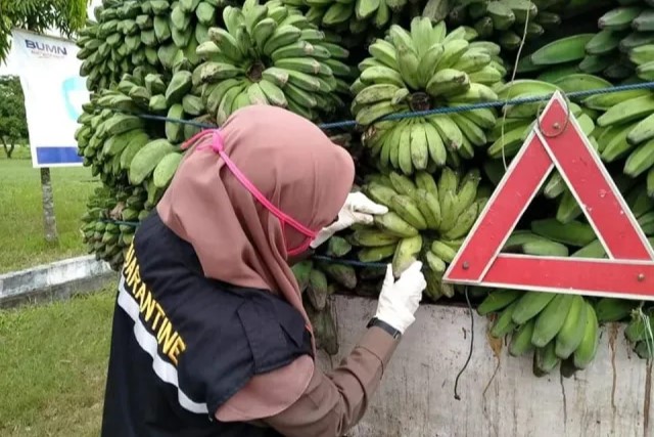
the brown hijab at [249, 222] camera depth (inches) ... 77.1
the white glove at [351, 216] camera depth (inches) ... 92.1
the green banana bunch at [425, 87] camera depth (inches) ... 91.2
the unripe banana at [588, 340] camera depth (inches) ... 86.3
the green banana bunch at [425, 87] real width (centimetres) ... 30.6
